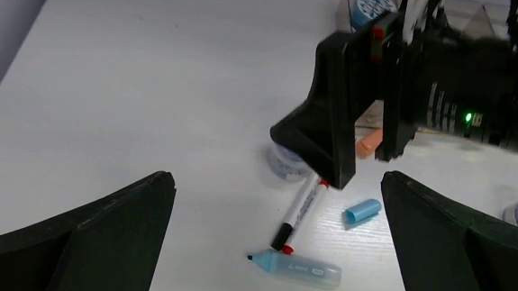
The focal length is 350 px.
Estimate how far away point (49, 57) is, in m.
0.447
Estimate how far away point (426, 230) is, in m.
0.104
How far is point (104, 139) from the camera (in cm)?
41.0
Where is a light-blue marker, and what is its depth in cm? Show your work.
Position in the image: (321, 274)
Edge pixels: (248, 256), (339, 279)
Span in the image = sqrt((339 - 248)^2 + (279 - 256)^2) = 94 px
Actual span: about 10.1 cm
Distance = focal length * actual span / span in the image = 350 * 10.1 / 94 = 37.6 cm
